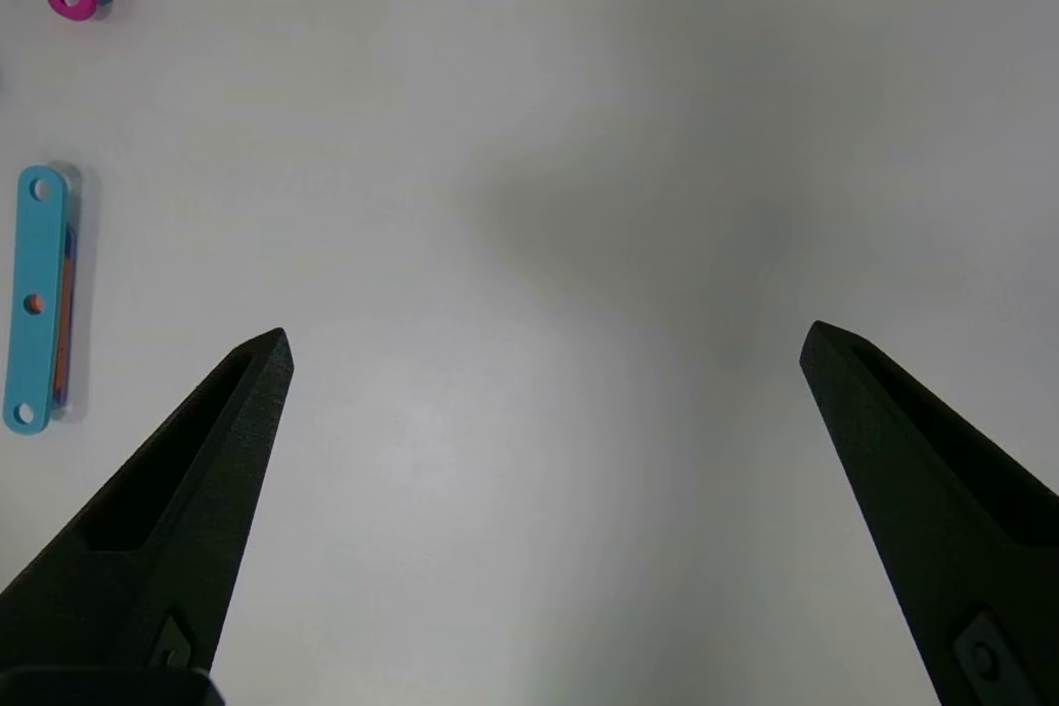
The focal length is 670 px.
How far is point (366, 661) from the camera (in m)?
0.321
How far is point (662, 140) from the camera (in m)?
0.279
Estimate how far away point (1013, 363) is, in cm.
28.5
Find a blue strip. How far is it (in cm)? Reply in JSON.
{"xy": [43, 203], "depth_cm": 28.4}
